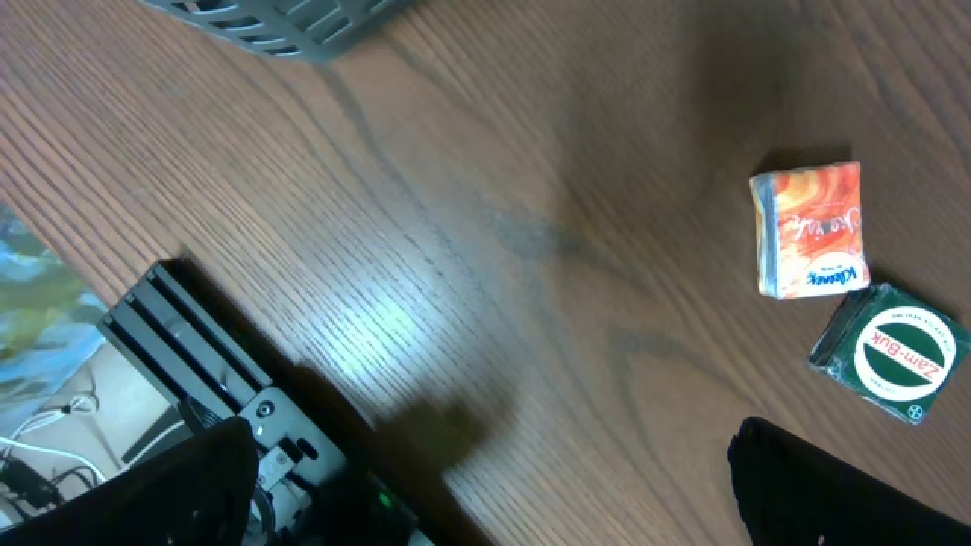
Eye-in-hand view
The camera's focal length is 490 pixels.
how far forward along the gripper's axis is the green box seen at (891,348) relative to the finger tips
=> 0.16 m
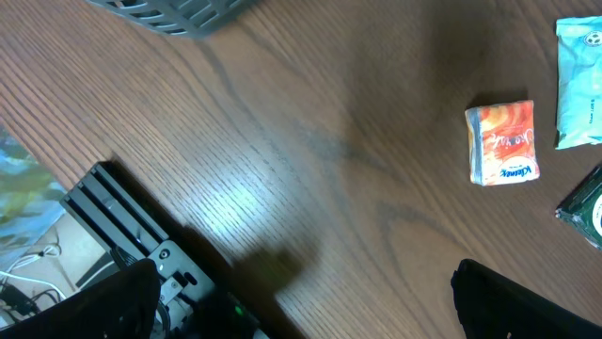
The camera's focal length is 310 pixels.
how far forward along the gripper's axis is the orange packet seen at (500,122) relative to the finger tips
=> 0.19 m
